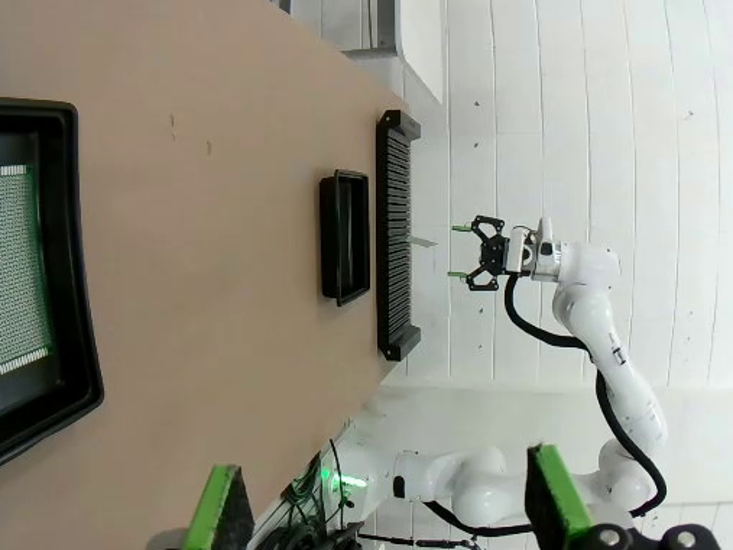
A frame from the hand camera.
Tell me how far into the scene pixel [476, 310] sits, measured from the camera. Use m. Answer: about 2.08 meters
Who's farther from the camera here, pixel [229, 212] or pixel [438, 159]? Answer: pixel [438, 159]
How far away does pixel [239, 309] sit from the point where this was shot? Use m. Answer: about 0.52 meters
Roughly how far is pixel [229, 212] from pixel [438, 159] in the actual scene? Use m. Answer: about 1.69 meters
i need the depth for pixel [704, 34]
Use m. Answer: about 1.65 meters
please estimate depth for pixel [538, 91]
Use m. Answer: about 1.92 meters
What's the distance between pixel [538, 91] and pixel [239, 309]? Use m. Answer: about 1.78 meters
